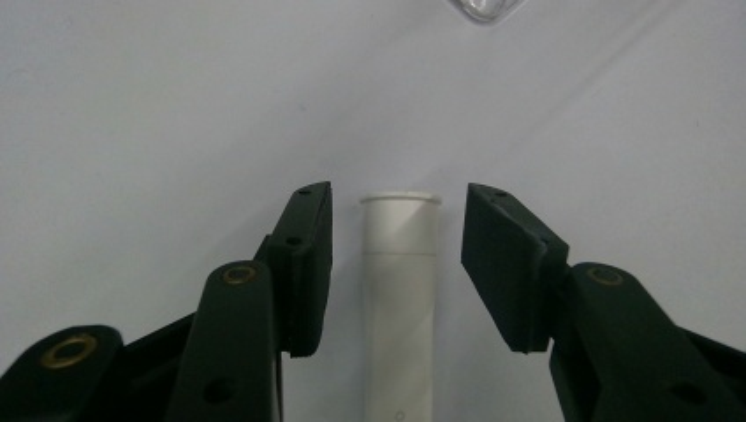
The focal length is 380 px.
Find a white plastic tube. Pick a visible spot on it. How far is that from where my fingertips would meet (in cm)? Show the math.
Where the fingertips would meet: pixel (407, 233), depth: about 11.2 cm
White plastic tube: pixel (400, 236), depth: about 11.1 cm
Ahead = object depth - fingertip depth = 11.1 - 11.2 = -0.1 cm
Right of the fingertips: about -0.2 cm
Down from the fingertips: about 0.1 cm
Straight-line distance = sqrt(ahead^2 + right^2 + down^2) = sqrt((-0.1)^2 + (-0.2)^2 + 0.1^2) = 0.2 cm
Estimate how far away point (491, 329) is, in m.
0.128
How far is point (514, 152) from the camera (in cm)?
13.9
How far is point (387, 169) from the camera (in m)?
0.139
